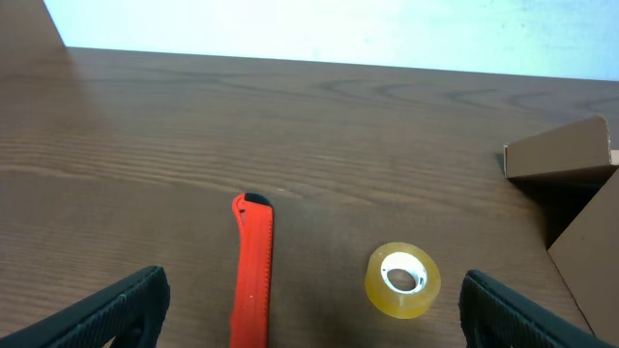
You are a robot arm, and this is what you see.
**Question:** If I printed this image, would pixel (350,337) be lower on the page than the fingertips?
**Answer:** yes

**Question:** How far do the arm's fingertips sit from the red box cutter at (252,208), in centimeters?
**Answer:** approx. 19.4cm

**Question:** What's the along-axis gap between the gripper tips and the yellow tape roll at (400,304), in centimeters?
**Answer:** approx. 8.9cm

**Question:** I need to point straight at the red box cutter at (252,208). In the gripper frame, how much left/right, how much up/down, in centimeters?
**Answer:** 5.3cm to the left, 7.9cm down

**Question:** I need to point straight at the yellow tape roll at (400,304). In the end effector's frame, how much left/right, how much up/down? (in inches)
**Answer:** 2.5in to the right, 4.3in down

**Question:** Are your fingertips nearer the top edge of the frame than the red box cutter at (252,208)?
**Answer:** no

